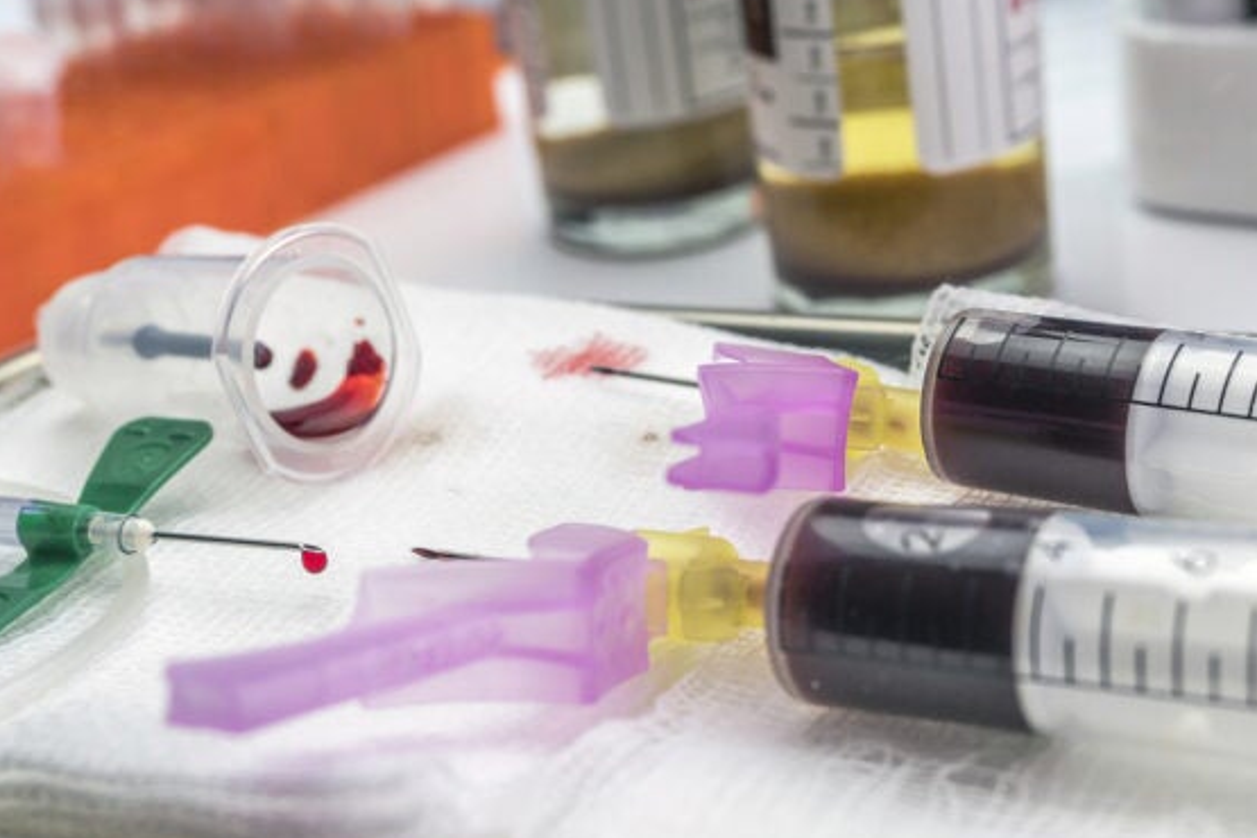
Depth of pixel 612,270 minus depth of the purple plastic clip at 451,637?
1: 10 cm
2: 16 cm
2
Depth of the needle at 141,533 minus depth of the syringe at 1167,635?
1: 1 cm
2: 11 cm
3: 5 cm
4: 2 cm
3
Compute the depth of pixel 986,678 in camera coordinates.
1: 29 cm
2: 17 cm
1
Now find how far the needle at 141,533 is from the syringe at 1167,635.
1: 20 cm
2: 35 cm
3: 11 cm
3
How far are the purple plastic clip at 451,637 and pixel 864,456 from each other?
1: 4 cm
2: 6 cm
2
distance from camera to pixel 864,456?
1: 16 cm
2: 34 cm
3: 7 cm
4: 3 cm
2
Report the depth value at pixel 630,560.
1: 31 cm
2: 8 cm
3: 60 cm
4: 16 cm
1
